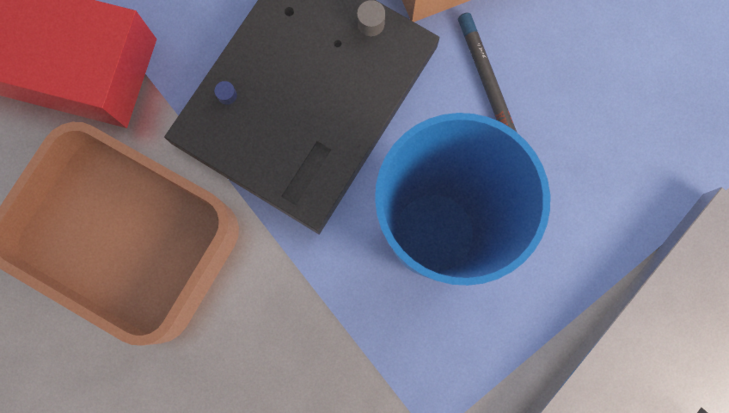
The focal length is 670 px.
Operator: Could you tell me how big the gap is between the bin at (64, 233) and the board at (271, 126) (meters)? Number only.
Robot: 0.013
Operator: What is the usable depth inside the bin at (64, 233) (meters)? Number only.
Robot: 0.026
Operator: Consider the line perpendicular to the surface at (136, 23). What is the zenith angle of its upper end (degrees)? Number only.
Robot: 89
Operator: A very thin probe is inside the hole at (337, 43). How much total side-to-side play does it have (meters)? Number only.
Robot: 0.005
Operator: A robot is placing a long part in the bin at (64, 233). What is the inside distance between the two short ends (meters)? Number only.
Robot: 0.103
